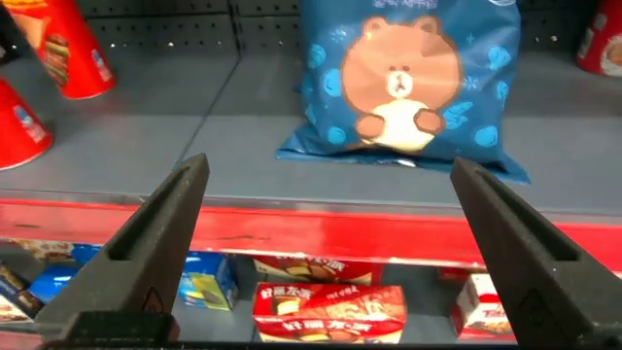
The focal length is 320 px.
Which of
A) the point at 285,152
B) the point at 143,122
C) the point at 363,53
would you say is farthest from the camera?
the point at 143,122

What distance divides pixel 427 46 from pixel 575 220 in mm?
167

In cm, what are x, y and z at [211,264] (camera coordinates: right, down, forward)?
(-17.6, 16.0, 56.2)

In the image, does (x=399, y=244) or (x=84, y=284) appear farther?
(x=399, y=244)

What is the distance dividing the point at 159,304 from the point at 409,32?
228mm

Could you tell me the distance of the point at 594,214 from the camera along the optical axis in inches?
9.18

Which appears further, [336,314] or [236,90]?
[336,314]

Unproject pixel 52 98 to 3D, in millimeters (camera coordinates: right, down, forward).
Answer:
(-335, -98, 410)

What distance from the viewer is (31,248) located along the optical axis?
0.668 meters

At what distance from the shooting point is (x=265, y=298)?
530mm

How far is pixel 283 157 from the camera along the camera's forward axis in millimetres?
292

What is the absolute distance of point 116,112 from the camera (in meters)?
0.374

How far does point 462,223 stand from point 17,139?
15.87 inches

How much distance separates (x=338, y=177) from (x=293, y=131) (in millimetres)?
60

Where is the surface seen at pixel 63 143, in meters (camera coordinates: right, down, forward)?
(-0.262, -0.033, 0.334)

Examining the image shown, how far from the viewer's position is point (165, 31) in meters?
0.460

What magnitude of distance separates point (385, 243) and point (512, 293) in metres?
0.167

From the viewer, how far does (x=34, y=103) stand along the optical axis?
1.329 feet

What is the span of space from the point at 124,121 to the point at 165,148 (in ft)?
0.280

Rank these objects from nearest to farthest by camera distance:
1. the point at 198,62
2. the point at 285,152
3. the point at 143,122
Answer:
the point at 285,152
the point at 143,122
the point at 198,62

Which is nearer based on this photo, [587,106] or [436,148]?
[436,148]

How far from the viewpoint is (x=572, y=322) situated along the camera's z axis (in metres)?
0.065

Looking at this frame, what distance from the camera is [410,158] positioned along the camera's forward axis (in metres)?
0.282
